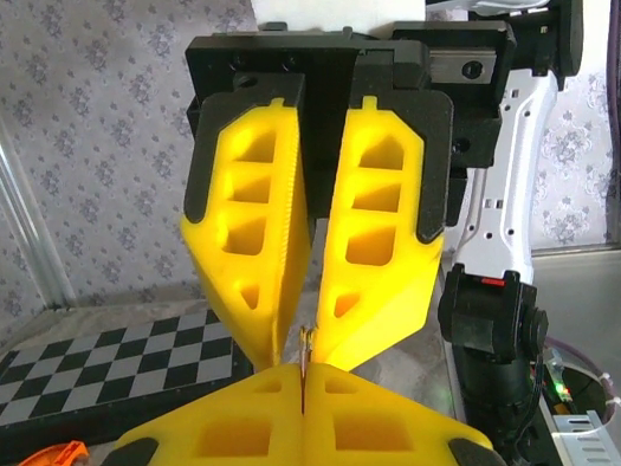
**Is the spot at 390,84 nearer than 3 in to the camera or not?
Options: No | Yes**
No

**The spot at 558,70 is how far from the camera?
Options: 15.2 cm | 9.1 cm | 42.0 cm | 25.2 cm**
42.0 cm

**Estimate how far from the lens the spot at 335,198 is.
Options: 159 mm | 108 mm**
108 mm

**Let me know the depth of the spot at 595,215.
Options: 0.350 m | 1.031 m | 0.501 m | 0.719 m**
0.719 m

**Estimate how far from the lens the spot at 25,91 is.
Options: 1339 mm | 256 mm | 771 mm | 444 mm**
771 mm

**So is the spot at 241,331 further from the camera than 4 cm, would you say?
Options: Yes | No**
Yes

